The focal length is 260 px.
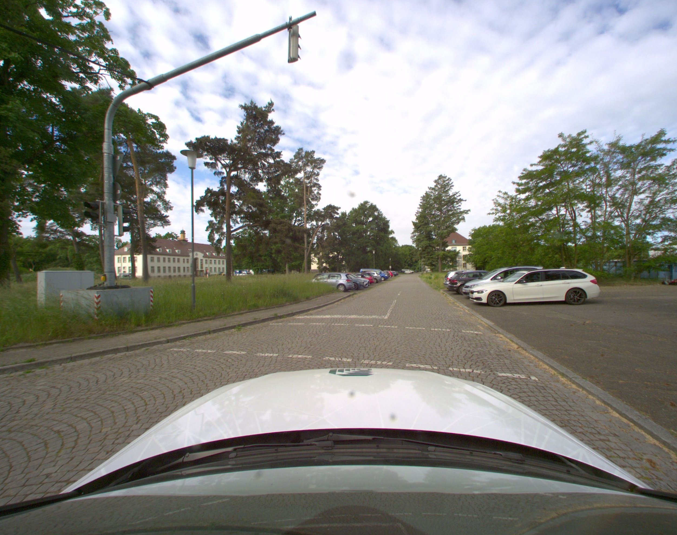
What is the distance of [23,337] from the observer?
5968 mm

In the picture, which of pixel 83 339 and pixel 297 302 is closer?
pixel 83 339

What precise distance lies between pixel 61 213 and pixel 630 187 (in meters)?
37.8

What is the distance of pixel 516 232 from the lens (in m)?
18.7

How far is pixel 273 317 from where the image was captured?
30.1 ft

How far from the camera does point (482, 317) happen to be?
343 inches

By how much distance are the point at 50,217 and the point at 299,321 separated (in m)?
17.9

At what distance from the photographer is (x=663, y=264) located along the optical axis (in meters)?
16.3

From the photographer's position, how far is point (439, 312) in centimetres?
953

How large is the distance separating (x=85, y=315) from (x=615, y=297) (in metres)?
18.9

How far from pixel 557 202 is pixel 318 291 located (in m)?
16.5

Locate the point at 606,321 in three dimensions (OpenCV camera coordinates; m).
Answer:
(7.21, 1.44, 6.81)

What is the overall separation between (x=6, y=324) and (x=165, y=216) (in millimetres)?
53471

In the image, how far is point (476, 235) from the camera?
70.1 feet

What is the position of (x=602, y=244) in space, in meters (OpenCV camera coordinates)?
(15.69, -1.34, 15.07)

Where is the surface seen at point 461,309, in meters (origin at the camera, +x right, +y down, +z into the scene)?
(5.09, 1.74, 10.67)

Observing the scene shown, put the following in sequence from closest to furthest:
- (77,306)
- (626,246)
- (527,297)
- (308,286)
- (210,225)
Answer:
1. (77,306)
2. (527,297)
3. (308,286)
4. (626,246)
5. (210,225)

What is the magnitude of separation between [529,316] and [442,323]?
2948 millimetres

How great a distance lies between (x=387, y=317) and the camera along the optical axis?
8773 mm

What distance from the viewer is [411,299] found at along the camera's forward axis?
13943 millimetres

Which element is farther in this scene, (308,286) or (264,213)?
(264,213)

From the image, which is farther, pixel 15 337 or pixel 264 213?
pixel 264 213

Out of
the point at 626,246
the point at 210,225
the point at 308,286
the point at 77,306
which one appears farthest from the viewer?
the point at 210,225
